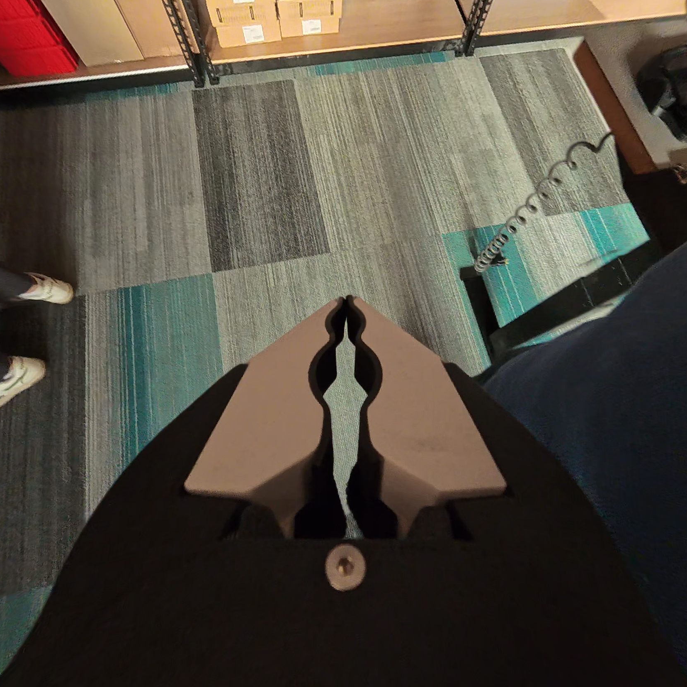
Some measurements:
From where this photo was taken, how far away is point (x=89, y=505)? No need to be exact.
approximately 1.07 m
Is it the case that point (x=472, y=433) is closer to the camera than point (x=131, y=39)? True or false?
true
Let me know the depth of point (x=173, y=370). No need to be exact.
approximately 1.17 m
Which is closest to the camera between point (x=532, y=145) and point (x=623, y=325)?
point (x=623, y=325)
